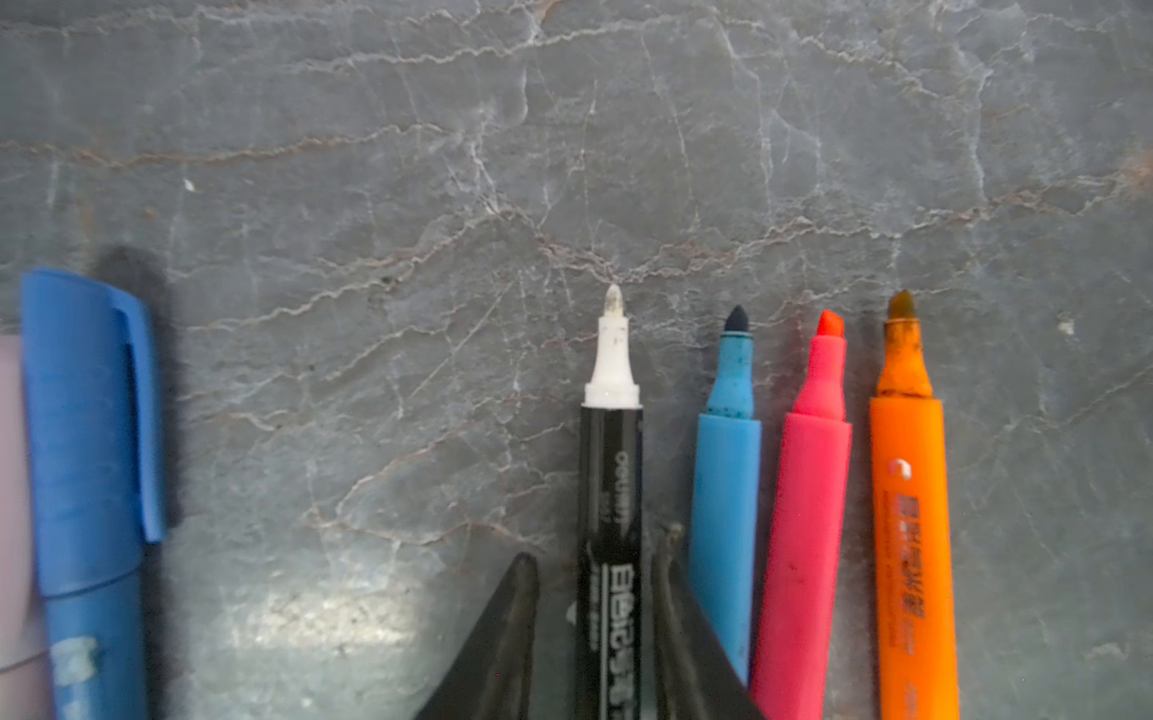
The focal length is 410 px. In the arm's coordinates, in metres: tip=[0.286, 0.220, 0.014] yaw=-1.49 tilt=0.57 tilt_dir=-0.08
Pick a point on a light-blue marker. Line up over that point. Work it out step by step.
Light-blue marker: pixel (727, 486)
Spot straight below the gripper: (588, 581)
Error right in the picture ≈ 0.030 m
Error up in the picture ≈ 0.022 m
Picture right, in the arm's axes = (cos(yaw), sin(yaw)) = (cos(-1.49), sin(-1.49)) = (0.081, -0.997)
Picture up, in the arm's axes = (-sin(yaw), cos(yaw)) = (0.997, 0.081)
Move = error right × picture right + error up × picture up = 0.030 × (0.081, -0.997) + 0.022 × (0.997, 0.081) = (0.024, -0.028) m
Goal = tip + move = (0.286, 0.220) + (0.024, -0.028) = (0.310, 0.192) m
Length of the move = √(0.024² + (-0.028)²) = 0.037 m
Lined up before the move (within 0.02 m)? 0.037 ≥ 0.02, so no
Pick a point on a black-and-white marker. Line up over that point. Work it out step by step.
Black-and-white marker: pixel (611, 486)
Spot straight below the gripper: (588, 581)
Error right in the picture ≈ 0.004 m
Error up in the picture ≈ 0.022 m
Picture right, in the arm's axes = (cos(yaw), sin(yaw)) = (cos(-1.49), sin(-1.49)) = (0.081, -0.997)
Picture up, in the arm's axes = (-sin(yaw), cos(yaw)) = (0.997, 0.081)
Move = error right × picture right + error up × picture up = 0.004 × (0.081, -0.997) + 0.022 × (0.997, 0.081) = (0.022, -0.002) m
Goal = tip + move = (0.286, 0.220) + (0.022, -0.002) = (0.308, 0.218) m
Length of the move = √(0.022² + (-0.002)²) = 0.022 m
Lined up before the move (within 0.02 m)? 0.022 ≥ 0.02, so no
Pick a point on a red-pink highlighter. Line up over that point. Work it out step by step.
Red-pink highlighter: pixel (812, 498)
Spot straight below the gripper: (588, 581)
Error right in the picture ≈ 0.051 m
Error up in the picture ≈ 0.019 m
Picture right, in the arm's axes = (cos(yaw), sin(yaw)) = (cos(-1.49), sin(-1.49)) = (0.081, -0.997)
Picture up, in the arm's axes = (-sin(yaw), cos(yaw)) = (0.997, 0.081)
Move = error right × picture right + error up × picture up = 0.051 × (0.081, -0.997) + 0.019 × (0.997, 0.081) = (0.023, -0.049) m
Goal = tip + move = (0.286, 0.220) + (0.023, -0.049) = (0.309, 0.171) m
Length of the move = √(0.023² + (-0.049)²) = 0.054 m
Lined up before the move (within 0.02 m)? 0.054 ≥ 0.02, so no
